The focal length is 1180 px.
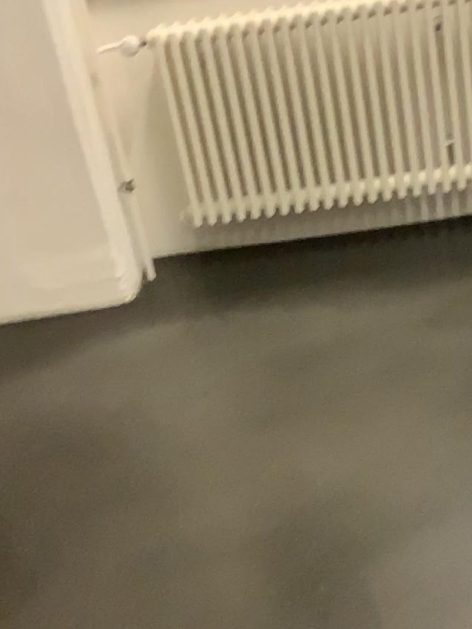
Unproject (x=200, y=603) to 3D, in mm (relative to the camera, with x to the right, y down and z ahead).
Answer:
(-68, 547, 2223)

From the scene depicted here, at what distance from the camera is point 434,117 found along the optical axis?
11.6 ft

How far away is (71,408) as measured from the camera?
3060 millimetres

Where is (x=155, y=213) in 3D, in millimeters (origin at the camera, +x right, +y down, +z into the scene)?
(-248, -316, 3742)

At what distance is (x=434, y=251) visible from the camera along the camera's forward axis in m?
3.56

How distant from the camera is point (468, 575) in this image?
214cm

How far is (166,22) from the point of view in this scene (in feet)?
11.6

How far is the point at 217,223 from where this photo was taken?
3.80 m

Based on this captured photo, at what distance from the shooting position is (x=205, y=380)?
306cm

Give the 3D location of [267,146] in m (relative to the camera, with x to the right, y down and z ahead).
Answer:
(0.10, -0.51, 3.60)

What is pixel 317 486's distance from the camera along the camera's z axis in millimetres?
2513

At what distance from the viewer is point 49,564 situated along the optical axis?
244 cm
